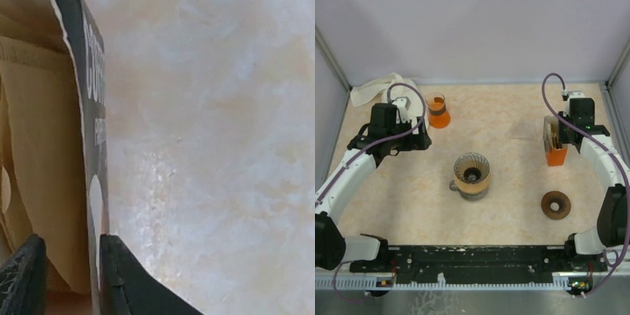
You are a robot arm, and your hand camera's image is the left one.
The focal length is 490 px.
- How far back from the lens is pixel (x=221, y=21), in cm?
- 27.5 cm
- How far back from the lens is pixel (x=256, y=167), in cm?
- 28.4 cm
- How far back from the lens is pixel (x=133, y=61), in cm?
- 26.8 cm
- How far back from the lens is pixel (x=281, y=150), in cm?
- 28.6 cm
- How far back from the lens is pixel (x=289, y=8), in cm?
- 28.2 cm
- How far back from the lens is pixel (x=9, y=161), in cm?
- 14.8 cm
